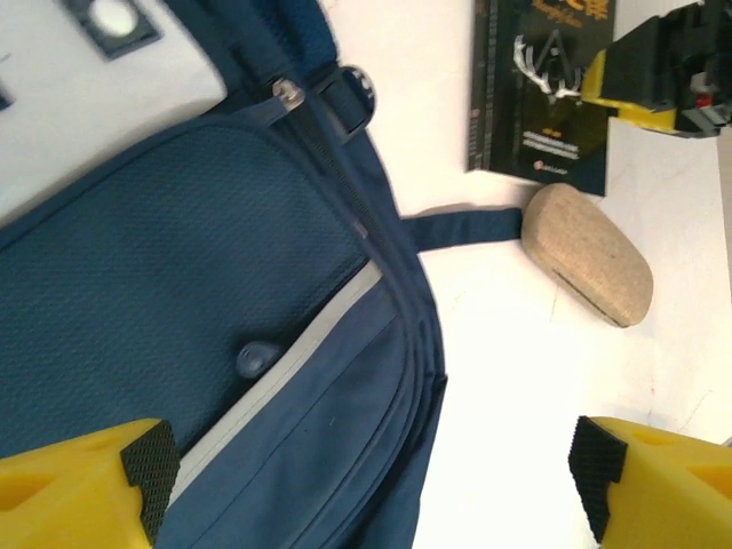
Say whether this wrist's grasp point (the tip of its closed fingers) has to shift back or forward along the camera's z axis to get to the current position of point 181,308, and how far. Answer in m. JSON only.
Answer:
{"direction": "forward", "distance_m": 0.084}

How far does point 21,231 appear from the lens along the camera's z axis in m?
0.144

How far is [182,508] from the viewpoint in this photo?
0.176m

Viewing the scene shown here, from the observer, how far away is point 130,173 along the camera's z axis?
0.164m

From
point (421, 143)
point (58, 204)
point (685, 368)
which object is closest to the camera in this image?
point (58, 204)

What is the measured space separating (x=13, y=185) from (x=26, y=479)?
11.2 centimetres

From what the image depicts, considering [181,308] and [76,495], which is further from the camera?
[181,308]

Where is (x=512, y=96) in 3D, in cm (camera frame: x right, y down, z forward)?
(10.9, -13.0, 33.3)

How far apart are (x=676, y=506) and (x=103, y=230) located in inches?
6.87

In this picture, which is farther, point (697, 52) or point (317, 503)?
point (697, 52)

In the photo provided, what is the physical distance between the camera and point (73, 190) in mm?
153

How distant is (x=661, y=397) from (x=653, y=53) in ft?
1.093

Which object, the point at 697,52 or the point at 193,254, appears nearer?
the point at 193,254

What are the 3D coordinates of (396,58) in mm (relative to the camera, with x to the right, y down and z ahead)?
(19, -139, 293)

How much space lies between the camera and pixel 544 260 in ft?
1.113

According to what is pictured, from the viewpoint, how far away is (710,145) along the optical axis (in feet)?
1.629

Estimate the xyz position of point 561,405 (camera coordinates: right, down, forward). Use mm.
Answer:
(163, 113, 376)

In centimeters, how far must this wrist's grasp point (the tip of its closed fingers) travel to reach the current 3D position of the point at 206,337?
11.4

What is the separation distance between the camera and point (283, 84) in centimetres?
20.4

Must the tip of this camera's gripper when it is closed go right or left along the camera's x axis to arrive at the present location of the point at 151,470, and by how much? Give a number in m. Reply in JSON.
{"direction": "left", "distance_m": 0.043}

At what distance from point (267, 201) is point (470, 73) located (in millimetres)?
210

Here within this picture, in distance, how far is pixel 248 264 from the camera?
19.0 centimetres

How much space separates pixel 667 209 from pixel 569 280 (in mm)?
192

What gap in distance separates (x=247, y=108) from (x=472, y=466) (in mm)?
285

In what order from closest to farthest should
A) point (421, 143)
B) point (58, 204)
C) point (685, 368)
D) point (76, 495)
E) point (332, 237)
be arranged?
1. point (76, 495)
2. point (58, 204)
3. point (332, 237)
4. point (421, 143)
5. point (685, 368)

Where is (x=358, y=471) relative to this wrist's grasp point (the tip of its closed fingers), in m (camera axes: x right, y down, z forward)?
(-0.006, 0.064, 0.129)

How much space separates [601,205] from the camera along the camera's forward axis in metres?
0.396
